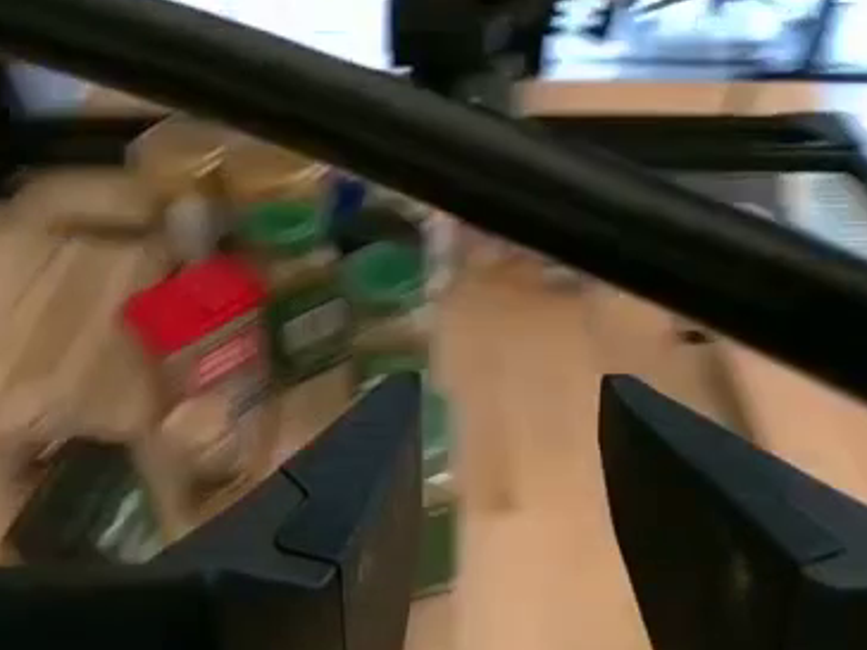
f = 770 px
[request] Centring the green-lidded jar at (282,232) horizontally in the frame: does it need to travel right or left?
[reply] right
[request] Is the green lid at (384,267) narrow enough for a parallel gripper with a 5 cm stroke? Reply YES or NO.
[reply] YES.
